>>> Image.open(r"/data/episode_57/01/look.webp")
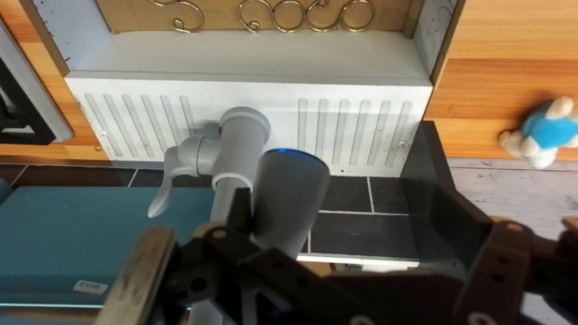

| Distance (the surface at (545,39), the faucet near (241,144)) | 22.6 cm |
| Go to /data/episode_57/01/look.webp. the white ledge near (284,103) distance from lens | 28.8 cm |
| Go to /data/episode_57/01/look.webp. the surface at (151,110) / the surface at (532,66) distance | 30.7 cm |
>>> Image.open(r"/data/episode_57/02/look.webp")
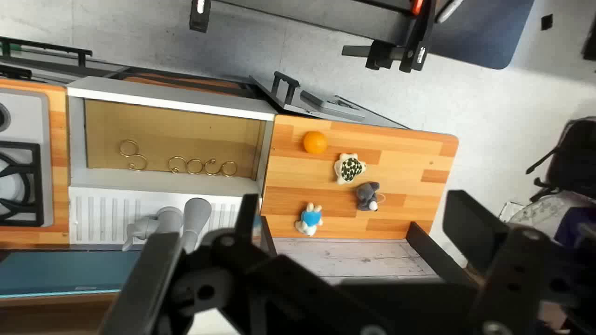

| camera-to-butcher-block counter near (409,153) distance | 64.9 cm |
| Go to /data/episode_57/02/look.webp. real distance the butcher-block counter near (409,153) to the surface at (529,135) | 99.8 cm |
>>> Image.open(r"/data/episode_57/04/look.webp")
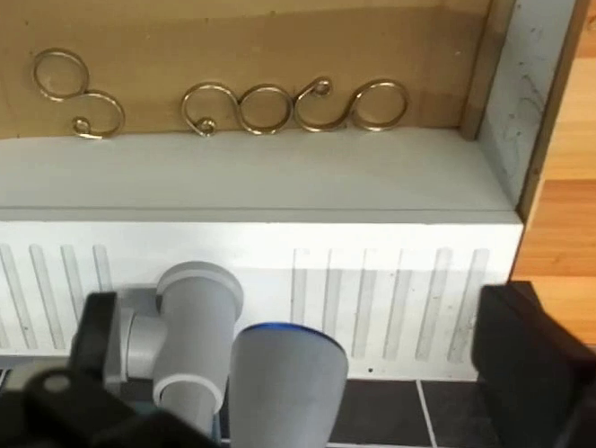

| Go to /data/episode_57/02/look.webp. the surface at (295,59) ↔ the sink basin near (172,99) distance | 58.2 cm |
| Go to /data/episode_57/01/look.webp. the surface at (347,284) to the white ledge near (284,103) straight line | 21.8 cm |
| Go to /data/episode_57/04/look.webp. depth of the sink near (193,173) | 36.8 cm |
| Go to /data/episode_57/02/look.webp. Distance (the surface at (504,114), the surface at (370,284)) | 142.6 cm |
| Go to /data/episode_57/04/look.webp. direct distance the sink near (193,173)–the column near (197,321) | 8.8 cm |
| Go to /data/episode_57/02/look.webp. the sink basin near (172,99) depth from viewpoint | 55.0 cm |
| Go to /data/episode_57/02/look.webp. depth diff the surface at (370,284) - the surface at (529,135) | -125.5 cm |
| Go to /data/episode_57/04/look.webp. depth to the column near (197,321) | 32.6 cm |
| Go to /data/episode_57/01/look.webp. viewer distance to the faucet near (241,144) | 27.9 cm |
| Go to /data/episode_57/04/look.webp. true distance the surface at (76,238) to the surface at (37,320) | 7.0 cm |
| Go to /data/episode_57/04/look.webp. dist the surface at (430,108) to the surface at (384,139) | 3.1 cm |
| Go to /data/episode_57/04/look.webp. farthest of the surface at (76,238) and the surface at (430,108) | the surface at (430,108) |
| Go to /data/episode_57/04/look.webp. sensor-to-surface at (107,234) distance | 33.6 cm |
